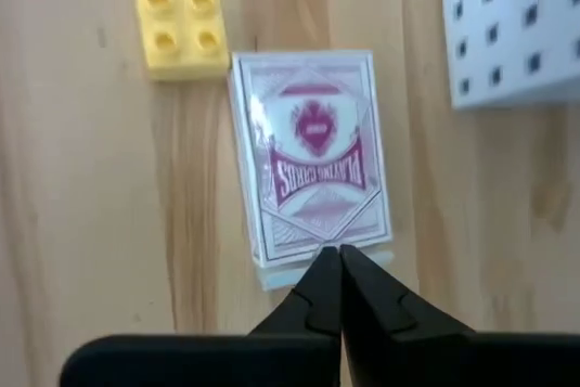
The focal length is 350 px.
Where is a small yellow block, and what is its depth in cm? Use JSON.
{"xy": [181, 23], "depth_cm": 13.3}
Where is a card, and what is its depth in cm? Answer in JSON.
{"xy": [301, 92], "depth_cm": 15.1}
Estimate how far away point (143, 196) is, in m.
0.150
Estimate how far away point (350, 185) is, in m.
0.161
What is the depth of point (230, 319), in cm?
16.6
